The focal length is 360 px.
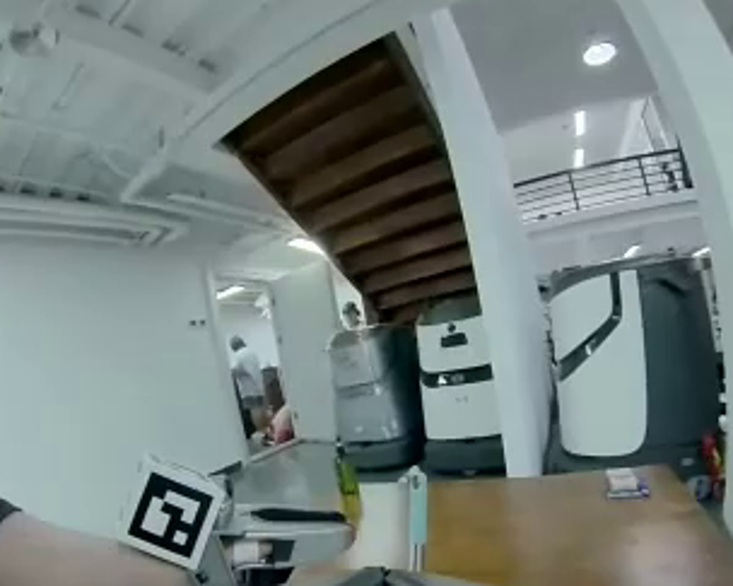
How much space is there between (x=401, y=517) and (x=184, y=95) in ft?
7.32

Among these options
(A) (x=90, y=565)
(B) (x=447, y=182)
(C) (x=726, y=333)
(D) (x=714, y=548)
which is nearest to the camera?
(A) (x=90, y=565)

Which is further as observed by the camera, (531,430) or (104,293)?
(104,293)

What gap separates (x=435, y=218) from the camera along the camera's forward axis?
271.3 cm

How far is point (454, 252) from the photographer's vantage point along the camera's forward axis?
308.5cm

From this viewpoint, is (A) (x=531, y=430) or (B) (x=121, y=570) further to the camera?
(A) (x=531, y=430)

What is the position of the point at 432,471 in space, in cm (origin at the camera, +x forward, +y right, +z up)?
(205.2, 41.4, -110.1)

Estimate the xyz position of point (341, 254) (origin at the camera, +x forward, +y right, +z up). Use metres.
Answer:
(3.160, -0.214, 0.329)

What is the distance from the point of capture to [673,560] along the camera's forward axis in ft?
1.16

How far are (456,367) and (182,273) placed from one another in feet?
8.94

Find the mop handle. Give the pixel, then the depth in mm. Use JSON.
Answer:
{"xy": [413, 507], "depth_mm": 427}

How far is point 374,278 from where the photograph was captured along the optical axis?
11.166ft

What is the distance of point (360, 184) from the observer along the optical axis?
268.0cm

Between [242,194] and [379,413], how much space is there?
2.21 m

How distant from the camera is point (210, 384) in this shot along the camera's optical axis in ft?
10.84

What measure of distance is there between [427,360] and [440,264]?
3.956ft

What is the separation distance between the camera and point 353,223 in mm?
2971

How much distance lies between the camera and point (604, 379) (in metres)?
1.30
